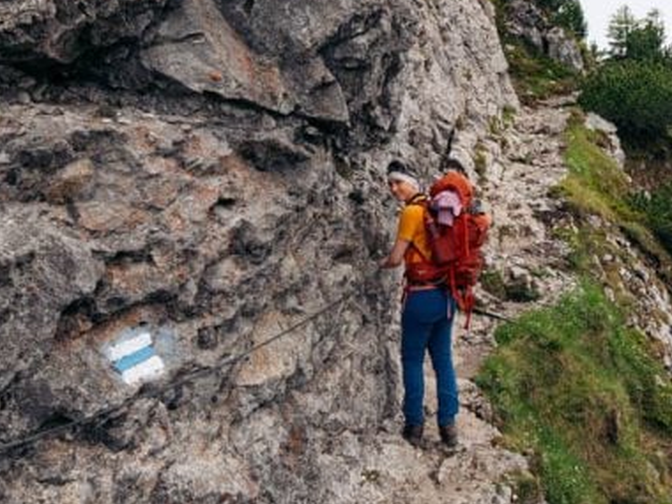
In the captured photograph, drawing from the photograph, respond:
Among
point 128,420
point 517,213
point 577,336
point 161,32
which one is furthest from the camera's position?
point 517,213

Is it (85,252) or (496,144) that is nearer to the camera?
(85,252)

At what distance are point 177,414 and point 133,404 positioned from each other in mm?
665

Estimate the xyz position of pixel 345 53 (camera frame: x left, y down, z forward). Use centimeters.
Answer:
(-22, -312, 1179)

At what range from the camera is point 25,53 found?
32.4 feet

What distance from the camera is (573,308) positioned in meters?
16.7

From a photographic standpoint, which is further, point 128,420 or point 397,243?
point 397,243

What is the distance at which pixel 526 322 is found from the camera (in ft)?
51.2

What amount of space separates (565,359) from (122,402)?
930 centimetres

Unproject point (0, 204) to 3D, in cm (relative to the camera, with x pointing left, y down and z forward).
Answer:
(371, -57, 907)

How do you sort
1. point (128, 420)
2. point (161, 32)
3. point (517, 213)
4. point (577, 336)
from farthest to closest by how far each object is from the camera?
point (517, 213), point (577, 336), point (161, 32), point (128, 420)

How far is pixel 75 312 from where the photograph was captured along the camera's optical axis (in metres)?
8.96

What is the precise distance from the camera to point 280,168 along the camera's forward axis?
11365 millimetres

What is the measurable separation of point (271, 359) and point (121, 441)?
2.52m

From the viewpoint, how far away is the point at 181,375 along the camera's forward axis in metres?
9.55

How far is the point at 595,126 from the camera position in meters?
27.4

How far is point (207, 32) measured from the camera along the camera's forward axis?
1093 centimetres

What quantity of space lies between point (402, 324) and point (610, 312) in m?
8.13

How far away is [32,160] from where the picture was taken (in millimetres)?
9317

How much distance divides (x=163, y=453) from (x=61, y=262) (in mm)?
2431

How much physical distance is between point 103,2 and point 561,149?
17.9 metres

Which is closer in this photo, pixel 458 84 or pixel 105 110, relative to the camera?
pixel 105 110

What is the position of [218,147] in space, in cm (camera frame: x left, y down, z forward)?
(154, -146, 1062)
